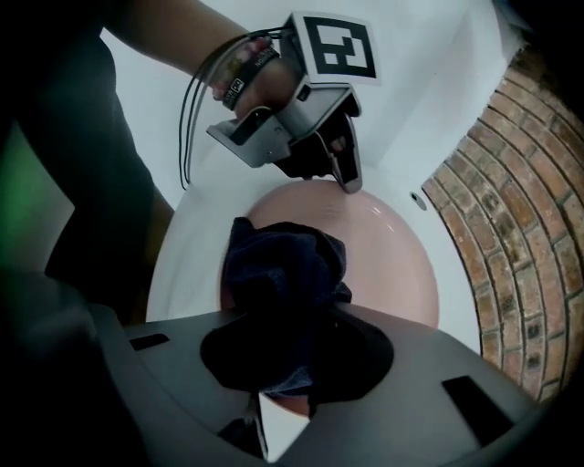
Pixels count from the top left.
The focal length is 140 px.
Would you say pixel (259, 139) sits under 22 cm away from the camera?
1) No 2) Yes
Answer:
2) Yes
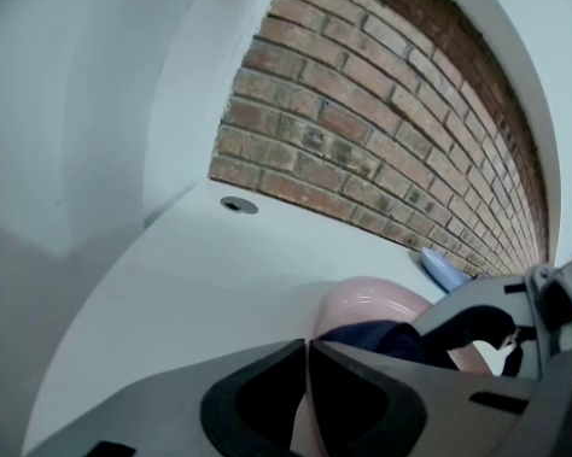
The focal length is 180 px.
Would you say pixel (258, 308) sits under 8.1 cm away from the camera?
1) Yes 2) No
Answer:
2) No
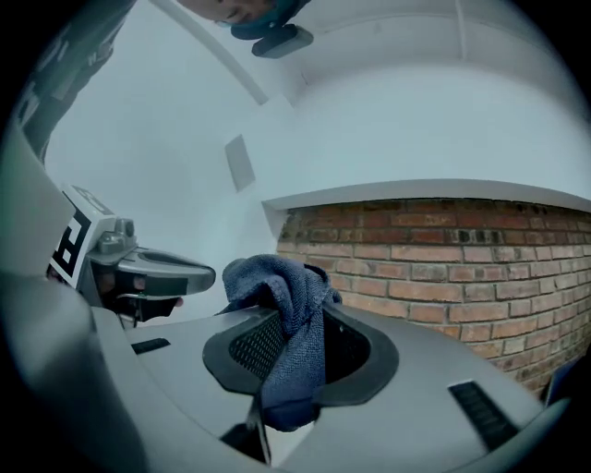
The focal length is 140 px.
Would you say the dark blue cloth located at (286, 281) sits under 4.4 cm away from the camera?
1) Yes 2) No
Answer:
2) No
